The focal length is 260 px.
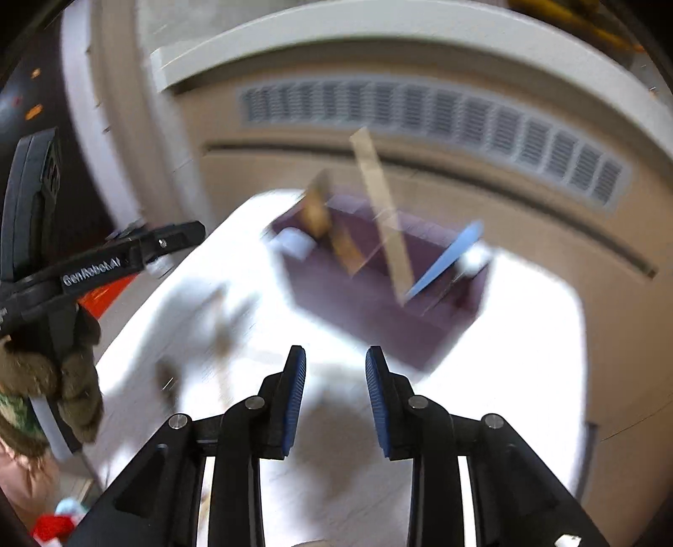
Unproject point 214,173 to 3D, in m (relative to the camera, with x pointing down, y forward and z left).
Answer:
(-0.253, 0.504, 0.273)

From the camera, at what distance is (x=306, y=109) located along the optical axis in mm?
309

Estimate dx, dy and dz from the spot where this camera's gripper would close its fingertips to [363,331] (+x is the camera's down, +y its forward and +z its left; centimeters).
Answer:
(0.6, 10.8, -2.5)

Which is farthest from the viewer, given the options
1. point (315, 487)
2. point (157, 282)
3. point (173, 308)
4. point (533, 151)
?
point (157, 282)

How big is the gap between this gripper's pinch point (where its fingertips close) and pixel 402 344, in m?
0.103

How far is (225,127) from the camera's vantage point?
1.292ft

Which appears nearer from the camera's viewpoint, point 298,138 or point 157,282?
point 298,138

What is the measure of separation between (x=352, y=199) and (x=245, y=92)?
0.955ft

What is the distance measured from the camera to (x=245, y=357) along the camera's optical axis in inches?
10.09

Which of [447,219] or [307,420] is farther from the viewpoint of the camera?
[447,219]

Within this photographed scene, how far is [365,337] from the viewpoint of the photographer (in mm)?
241

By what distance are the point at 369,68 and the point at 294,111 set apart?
0.134m

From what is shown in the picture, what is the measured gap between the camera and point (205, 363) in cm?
25.2

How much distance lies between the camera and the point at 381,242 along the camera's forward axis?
248 mm

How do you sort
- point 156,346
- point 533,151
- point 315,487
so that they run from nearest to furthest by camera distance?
point 315,487 → point 533,151 → point 156,346

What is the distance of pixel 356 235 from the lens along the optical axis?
261 mm

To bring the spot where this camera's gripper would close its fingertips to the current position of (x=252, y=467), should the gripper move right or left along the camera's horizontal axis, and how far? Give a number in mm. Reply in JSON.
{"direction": "left", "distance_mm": 22}

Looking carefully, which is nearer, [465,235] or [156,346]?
[465,235]

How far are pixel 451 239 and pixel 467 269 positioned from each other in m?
0.033

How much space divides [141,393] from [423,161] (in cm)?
45.4

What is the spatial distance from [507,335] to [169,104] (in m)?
0.725

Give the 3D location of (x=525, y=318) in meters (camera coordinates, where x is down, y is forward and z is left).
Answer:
(0.042, 0.257, -0.237)

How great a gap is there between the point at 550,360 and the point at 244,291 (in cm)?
39.1

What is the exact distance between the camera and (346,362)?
0.250 m

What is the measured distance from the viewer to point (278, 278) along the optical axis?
32.6cm

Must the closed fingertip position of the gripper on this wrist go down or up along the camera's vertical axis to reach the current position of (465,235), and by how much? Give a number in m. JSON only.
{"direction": "up", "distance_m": 0.077}

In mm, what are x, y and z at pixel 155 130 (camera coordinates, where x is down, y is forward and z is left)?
(-326, 376, 378)
